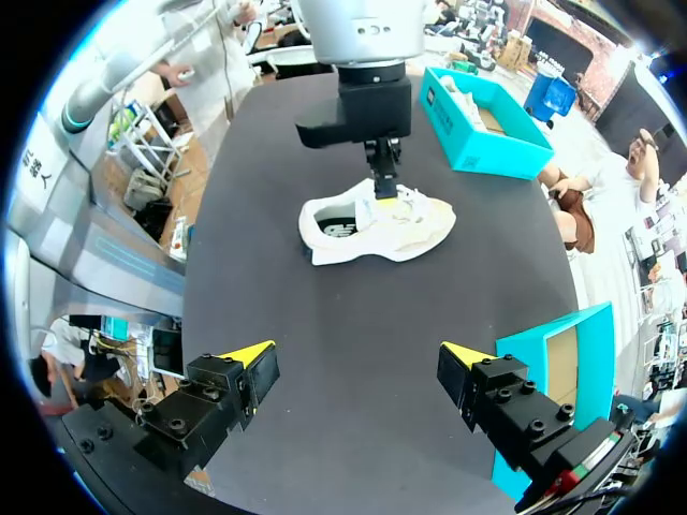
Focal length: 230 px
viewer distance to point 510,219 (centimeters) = 46.0
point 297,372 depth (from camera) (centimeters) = 35.2
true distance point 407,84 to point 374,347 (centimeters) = 37.3
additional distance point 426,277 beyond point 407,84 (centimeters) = 26.7
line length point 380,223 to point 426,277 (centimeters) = 15.3
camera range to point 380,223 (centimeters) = 32.6
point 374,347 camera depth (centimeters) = 37.0
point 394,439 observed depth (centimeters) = 31.3
